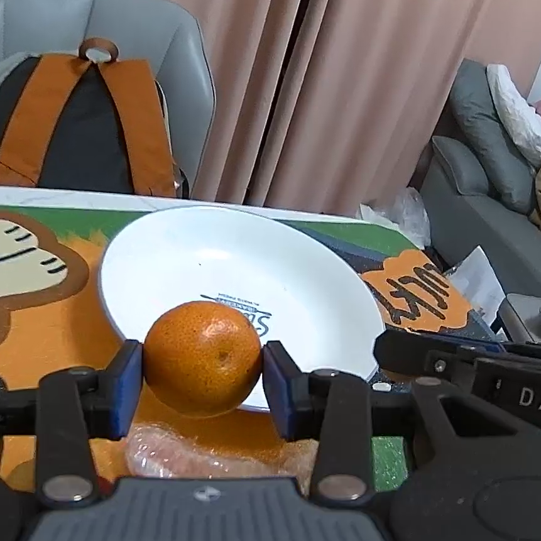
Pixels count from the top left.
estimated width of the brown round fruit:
0.03 m
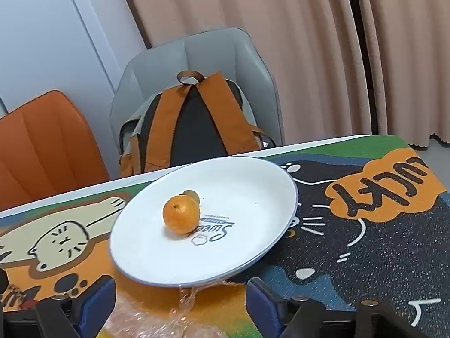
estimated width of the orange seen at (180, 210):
0.04 m
